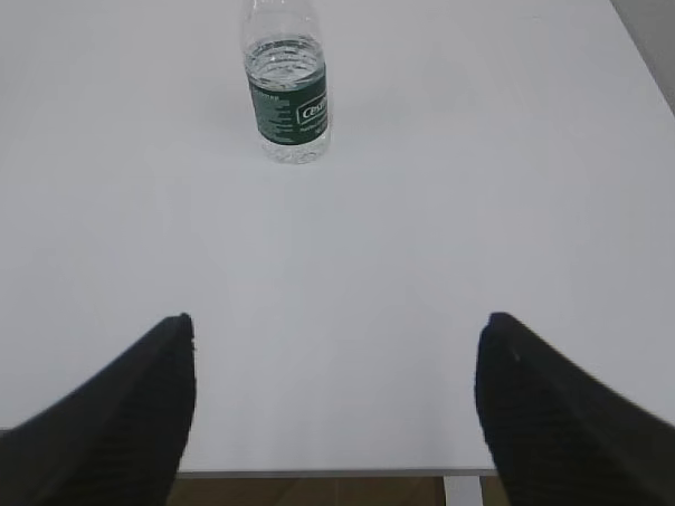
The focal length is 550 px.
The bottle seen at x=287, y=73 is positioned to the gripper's left.
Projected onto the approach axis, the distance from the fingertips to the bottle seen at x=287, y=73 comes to 0.297 metres.
